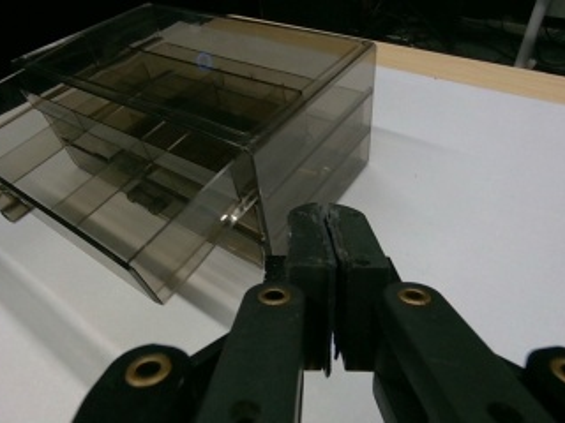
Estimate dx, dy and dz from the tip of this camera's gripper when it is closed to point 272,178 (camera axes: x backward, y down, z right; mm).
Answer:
(-89, -26, -16)

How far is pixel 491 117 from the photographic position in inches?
13.30

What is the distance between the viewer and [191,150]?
8.62 inches

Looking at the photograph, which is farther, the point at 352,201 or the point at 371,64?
the point at 352,201

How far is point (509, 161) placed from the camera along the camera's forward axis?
0.981ft

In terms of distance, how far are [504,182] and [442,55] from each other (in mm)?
220

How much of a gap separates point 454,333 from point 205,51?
32.1 centimetres

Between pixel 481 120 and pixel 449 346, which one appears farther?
pixel 481 120

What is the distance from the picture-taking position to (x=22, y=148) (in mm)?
298

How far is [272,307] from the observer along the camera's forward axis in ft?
0.23

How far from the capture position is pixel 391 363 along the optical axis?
0.07 m

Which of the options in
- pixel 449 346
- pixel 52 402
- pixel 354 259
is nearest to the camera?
pixel 449 346

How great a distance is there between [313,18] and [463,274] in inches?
64.16

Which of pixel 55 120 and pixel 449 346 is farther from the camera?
pixel 55 120

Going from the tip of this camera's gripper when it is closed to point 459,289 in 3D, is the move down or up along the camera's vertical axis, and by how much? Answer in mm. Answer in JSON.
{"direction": "down", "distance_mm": 39}

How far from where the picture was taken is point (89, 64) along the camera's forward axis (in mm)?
317

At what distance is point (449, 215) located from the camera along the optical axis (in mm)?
270

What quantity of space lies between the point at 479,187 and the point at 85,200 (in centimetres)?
31.5

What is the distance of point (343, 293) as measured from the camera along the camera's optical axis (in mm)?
79

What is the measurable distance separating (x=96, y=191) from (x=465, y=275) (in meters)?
0.29

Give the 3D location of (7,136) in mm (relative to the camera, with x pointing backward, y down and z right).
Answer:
(-289, -56, -205)

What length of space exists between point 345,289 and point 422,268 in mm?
184

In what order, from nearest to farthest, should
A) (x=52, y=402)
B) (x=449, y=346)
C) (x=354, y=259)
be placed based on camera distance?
(x=449, y=346) < (x=354, y=259) < (x=52, y=402)

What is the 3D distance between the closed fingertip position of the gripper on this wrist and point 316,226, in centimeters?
1.8

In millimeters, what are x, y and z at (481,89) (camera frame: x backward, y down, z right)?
(-369, -120, 195)

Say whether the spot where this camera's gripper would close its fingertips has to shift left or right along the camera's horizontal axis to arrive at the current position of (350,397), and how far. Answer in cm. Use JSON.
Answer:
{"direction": "right", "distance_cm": 2.4}

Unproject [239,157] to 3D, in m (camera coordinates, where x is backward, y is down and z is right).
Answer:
(-0.179, -0.025, -0.020)
